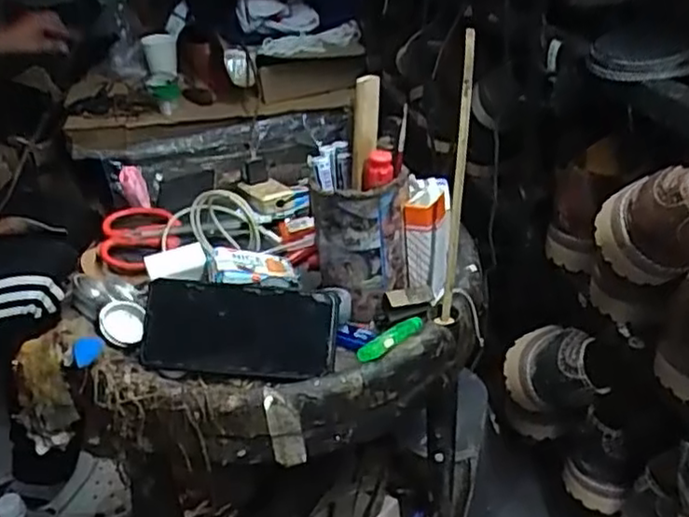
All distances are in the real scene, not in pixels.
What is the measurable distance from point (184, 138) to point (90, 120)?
18.5cm

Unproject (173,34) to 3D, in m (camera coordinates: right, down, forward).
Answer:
(-0.370, -0.484, 1.485)

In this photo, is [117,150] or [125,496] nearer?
[125,496]

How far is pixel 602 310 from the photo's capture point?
660 mm

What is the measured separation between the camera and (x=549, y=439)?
81.3 cm

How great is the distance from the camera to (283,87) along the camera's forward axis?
129.8 centimetres

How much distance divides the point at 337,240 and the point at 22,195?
1118mm

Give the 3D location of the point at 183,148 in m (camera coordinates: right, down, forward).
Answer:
(-0.304, -0.207, 1.292)

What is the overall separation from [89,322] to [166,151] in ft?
2.35

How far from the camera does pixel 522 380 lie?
733mm

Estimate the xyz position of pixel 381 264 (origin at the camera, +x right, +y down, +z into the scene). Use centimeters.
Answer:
(3.3, 0.5, 59.9)

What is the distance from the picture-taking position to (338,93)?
132.4cm

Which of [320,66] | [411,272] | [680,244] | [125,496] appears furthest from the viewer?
[320,66]

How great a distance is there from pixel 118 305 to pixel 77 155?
78.6 cm

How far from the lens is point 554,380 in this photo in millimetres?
700

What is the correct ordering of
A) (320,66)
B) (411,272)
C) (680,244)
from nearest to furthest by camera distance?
1. (680,244)
2. (411,272)
3. (320,66)

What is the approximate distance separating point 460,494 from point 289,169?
42.5 cm

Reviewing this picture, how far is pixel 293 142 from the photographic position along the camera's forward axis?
132.7 centimetres

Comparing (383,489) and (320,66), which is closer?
(383,489)

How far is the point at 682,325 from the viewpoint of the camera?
0.53 metres

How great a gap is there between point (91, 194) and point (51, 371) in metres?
0.81

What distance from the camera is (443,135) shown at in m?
0.93

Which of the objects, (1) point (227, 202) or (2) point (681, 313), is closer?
(2) point (681, 313)
